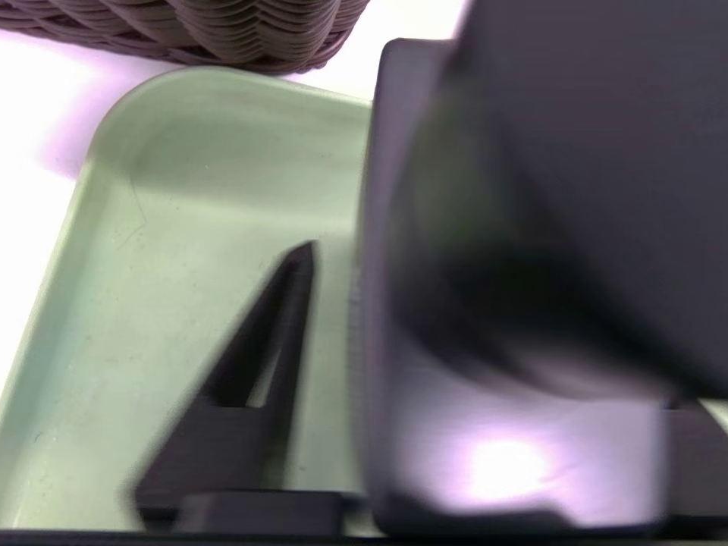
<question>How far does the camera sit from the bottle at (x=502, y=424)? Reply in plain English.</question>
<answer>Seen from the camera, the bottle at (x=502, y=424) lies at a depth of 6.0 centimetres.</answer>
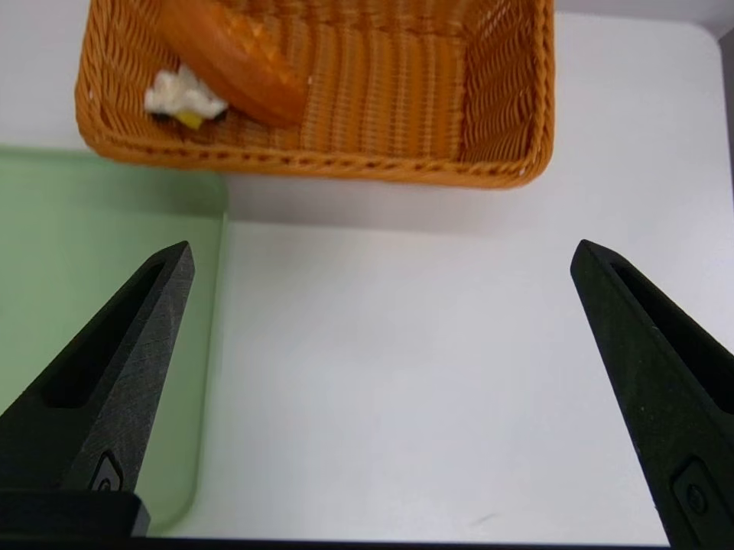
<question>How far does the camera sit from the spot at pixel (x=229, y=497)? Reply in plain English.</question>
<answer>Seen from the camera, the spot at pixel (x=229, y=497) lies at a depth of 33.6 centimetres.</answer>
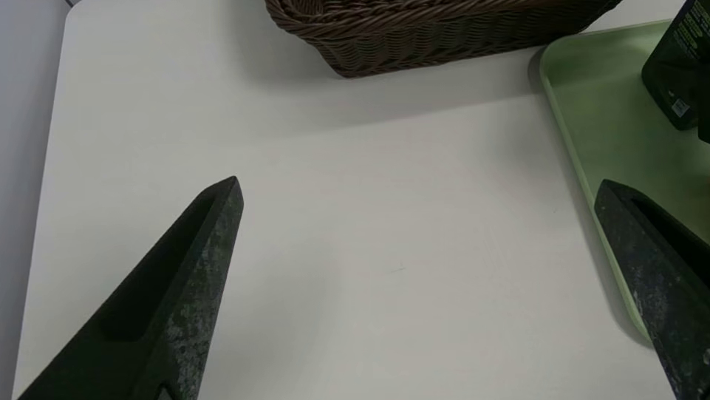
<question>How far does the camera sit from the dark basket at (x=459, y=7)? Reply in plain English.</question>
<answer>Seen from the camera, the dark basket at (x=459, y=7) lies at a depth of 31.4 centimetres.</answer>
